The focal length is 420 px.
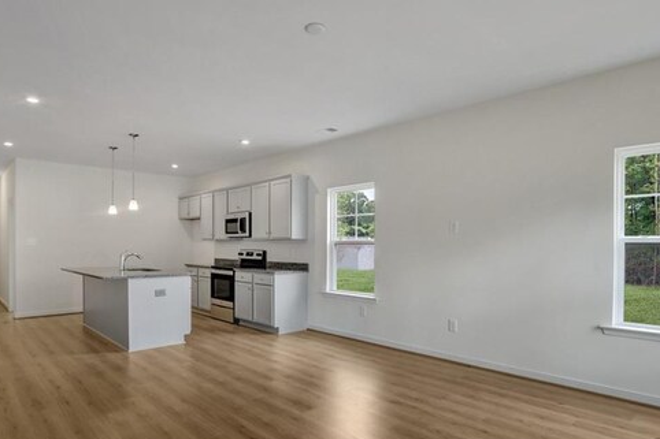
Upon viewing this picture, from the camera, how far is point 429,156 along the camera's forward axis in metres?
4.77

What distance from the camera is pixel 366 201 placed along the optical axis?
18.3 ft

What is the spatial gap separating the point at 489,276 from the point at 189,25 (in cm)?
337

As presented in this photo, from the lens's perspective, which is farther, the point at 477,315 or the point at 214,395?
the point at 477,315

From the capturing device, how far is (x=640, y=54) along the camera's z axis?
128 inches

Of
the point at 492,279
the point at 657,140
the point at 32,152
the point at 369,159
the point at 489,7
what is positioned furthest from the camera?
the point at 32,152

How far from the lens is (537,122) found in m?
3.95

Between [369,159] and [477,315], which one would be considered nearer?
[477,315]

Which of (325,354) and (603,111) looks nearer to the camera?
(603,111)

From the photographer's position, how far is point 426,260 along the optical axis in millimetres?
4682

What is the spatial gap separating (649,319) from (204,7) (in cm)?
398

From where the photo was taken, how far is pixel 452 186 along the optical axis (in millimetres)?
4530

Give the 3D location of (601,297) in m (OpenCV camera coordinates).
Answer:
(2.26, 0.65, 3.46)

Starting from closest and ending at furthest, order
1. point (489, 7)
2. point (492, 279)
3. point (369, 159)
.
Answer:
point (489, 7), point (492, 279), point (369, 159)

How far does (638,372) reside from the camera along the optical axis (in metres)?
3.24

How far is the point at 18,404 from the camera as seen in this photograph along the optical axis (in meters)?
3.19

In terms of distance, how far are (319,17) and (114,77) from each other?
2.00 meters

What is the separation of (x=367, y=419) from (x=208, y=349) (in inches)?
104

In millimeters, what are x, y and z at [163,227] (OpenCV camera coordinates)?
(-3435, 188, 8722)

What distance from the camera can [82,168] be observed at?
771 centimetres

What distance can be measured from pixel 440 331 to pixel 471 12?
3115mm

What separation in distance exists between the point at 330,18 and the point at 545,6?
4.24 feet

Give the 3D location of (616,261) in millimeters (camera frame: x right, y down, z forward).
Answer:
(2355, 355, 3435)
